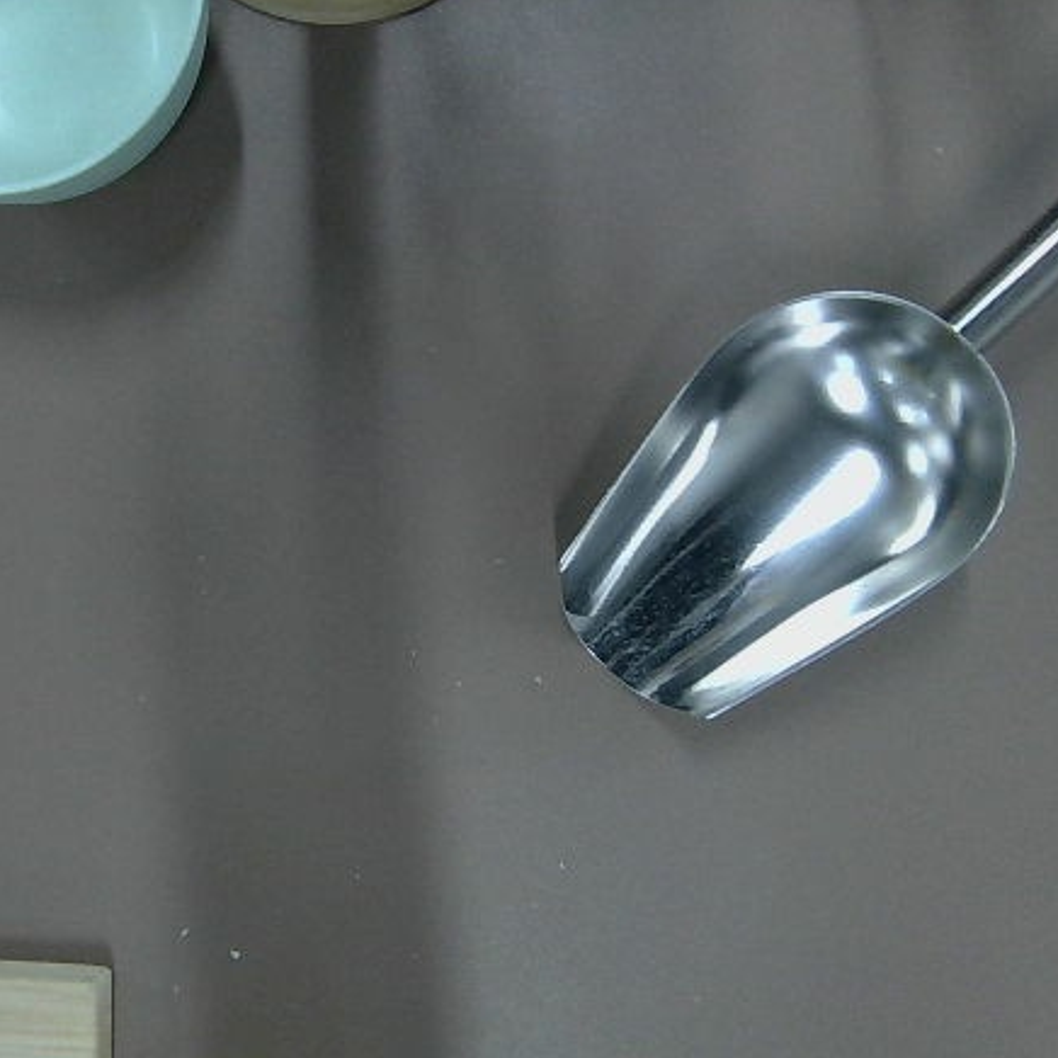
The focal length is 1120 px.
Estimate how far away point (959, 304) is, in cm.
33.7
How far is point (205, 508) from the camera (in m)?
0.401
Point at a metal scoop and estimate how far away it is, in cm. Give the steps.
Location: (828, 469)
Endpoints: (820, 295), (975, 547)
Span in pixels = √((975 − 820)² + (547 − 295)²) = 296 px
Physical span ≈ 8.9 cm
Distance from the camera = focal length × physical span / span in pixels = 1120 × 8.9 / 296 = 33.7 cm
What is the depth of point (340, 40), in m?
0.405
